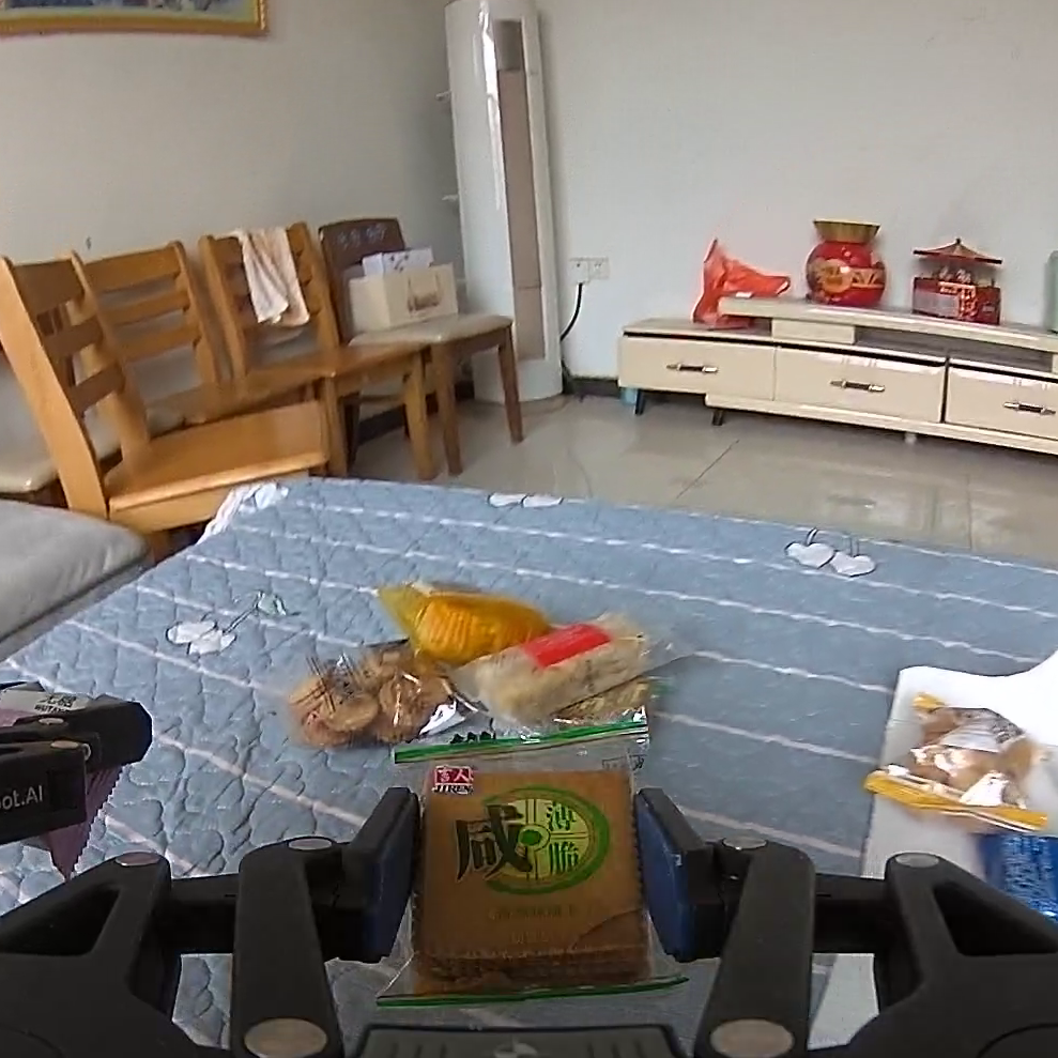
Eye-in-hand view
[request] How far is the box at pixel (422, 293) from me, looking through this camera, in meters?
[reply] Estimated at 2.322 meters.
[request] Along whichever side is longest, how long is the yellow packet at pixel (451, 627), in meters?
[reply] I make the yellow packet at pixel (451, 627) about 0.081 meters.
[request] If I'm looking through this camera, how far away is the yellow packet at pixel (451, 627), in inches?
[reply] Estimated at 16.5 inches.
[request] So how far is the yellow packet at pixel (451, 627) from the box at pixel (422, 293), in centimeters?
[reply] That's roughly 217.5 centimeters.
